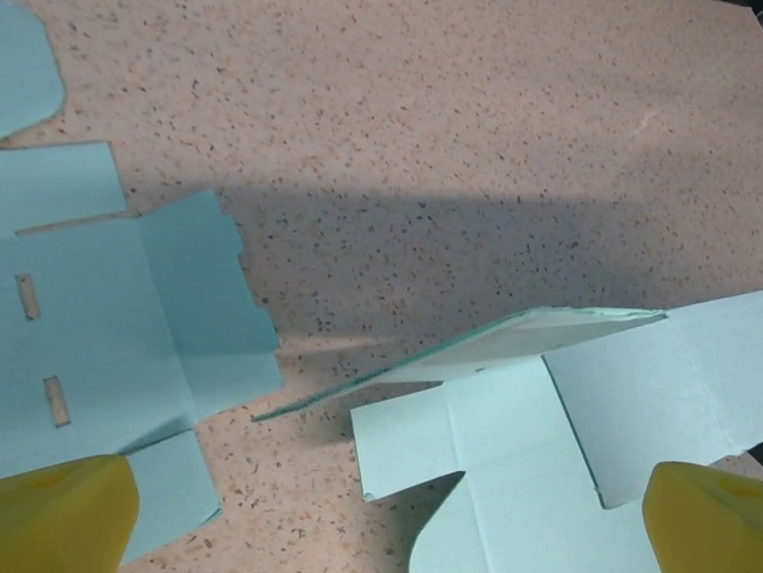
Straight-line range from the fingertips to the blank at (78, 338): 0.170 metres.
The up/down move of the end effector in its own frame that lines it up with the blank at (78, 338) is 0.036 metres down.
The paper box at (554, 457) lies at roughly 0.262 metres from the camera.
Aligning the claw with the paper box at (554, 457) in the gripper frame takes 0.084 metres right and 0.119 metres down.
